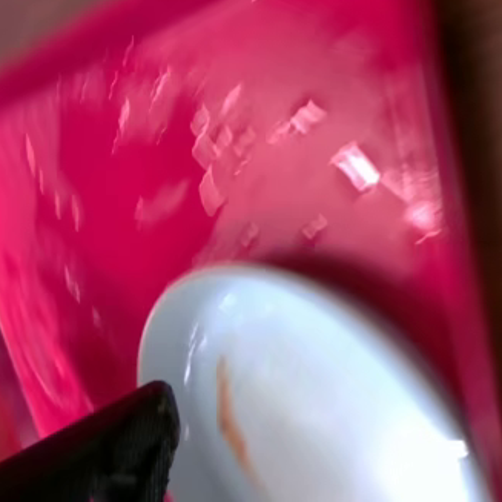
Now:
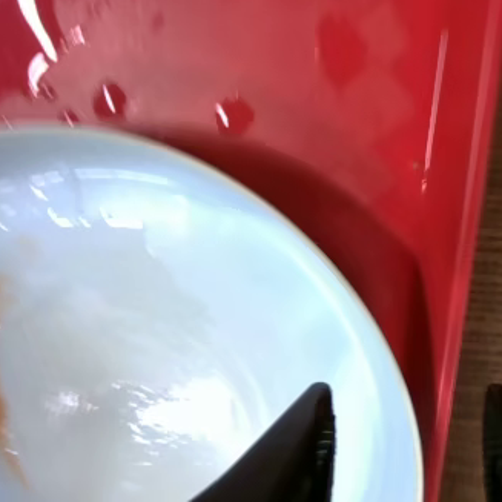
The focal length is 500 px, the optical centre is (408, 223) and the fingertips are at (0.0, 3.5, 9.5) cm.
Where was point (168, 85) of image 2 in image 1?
[273, 222]
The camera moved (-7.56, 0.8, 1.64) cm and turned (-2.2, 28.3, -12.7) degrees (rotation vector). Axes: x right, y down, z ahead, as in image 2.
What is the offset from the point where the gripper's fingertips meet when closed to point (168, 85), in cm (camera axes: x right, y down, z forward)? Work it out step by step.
In image 1: (273, 222)
Lens distortion: small
With the camera's turn undone = (273, 222) rotated by (2.2, -28.3, 12.7) degrees = (-55, 126)
Parallax in x = -55 - 168 = -223 px
Pixels from centre = -55 - 408 = -463 px
Depth = (focal length * move right - pixels from centre * move ahead) / parallax = (500 * (-7.56) - (-463) * 1.64) / (-223) = (-3780 - (-759.32)) / (-223) = -3020.68 / (-223) = 13.5 cm
Right of the camera = (x - centre x) * depth / focal length = (168 - 408) * 13.5 / 500 = -6.5 cm
Down from the camera = (y - centre y) * depth / focal length = (85 - 223) * 13.5 / 500 = -3.7 cm
Offset = (right, down, depth) - fingertips = (-6.5, -3.7, 13.5) - (0.0, 3.5, 9.5) = (-6.5, -7.2, 4.0) cm
Would the fingertips close on that exact spot? no
